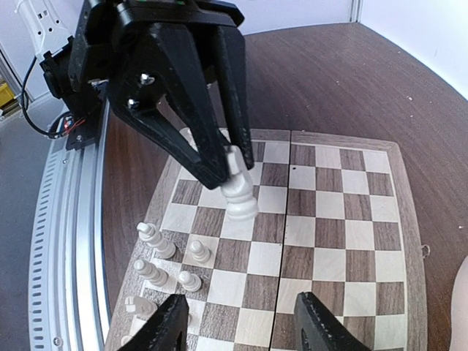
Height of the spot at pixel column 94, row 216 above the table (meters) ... 0.000
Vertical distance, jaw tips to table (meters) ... 0.131
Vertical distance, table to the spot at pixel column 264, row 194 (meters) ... 0.025
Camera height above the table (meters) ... 0.237
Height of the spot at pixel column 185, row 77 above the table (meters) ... 0.186
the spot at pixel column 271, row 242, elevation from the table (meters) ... 0.024
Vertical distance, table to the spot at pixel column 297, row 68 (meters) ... 0.000
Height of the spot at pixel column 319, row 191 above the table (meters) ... 0.025
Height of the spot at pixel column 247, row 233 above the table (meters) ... 0.024
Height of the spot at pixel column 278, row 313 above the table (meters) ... 0.024
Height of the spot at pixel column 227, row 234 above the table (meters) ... 0.024
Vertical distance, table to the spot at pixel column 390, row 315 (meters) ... 0.024
